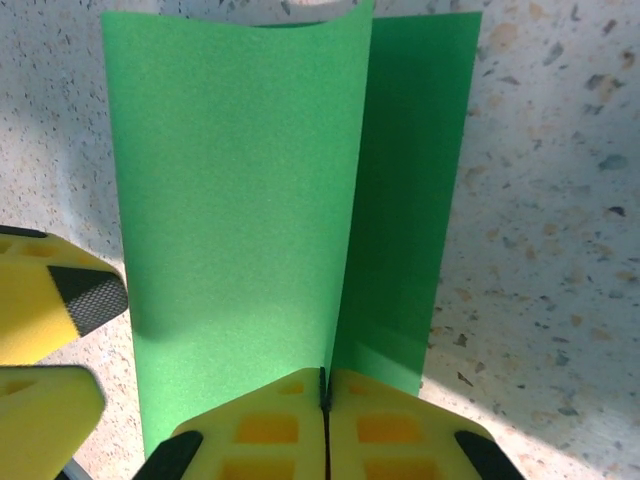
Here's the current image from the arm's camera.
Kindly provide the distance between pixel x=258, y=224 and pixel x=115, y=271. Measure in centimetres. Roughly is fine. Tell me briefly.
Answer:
Estimated: 6cm.
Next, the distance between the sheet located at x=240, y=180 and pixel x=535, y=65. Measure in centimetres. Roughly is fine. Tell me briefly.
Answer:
It comes to 7cm.
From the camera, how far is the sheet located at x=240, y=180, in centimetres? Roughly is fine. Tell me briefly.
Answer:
Around 10cm.
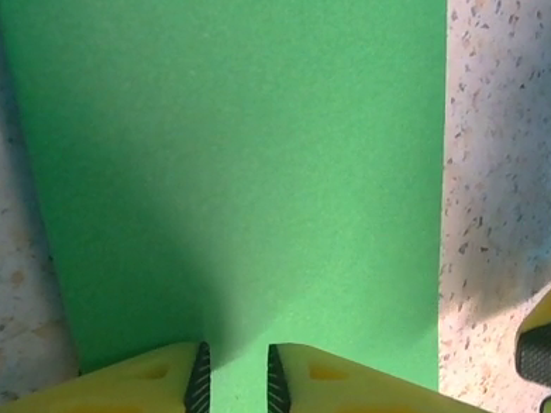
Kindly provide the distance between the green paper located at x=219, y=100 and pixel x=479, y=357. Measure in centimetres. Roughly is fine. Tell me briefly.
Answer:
Estimated: 14cm.
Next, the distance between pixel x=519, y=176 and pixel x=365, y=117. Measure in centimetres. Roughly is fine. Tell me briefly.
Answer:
It comes to 8cm.
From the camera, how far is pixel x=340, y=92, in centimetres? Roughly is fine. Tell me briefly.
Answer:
Around 11cm.
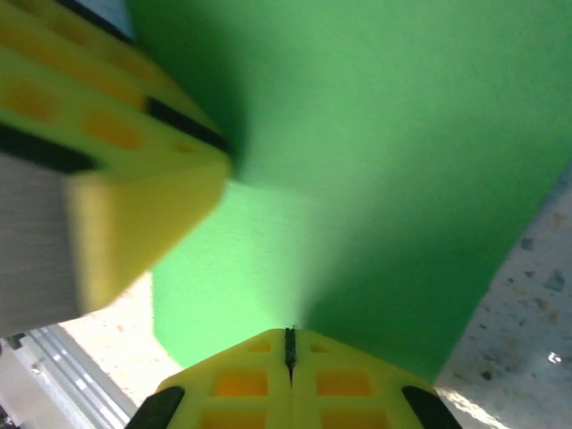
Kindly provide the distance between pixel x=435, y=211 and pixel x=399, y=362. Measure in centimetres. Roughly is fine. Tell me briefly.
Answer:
Estimated: 4cm.
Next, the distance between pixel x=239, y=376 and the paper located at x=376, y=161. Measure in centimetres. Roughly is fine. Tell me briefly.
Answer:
It comes to 5cm.
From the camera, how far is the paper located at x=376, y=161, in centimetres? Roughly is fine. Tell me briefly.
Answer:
Around 7cm.
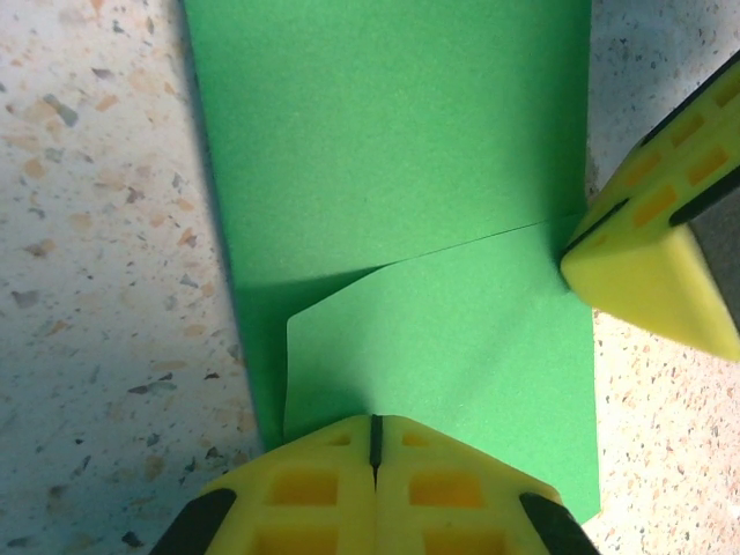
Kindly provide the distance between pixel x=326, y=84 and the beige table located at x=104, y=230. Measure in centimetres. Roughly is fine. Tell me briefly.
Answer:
Estimated: 5cm.
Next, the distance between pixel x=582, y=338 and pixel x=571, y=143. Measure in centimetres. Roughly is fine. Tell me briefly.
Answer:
It comes to 5cm.
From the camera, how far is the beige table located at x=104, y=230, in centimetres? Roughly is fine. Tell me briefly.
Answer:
Around 7cm.
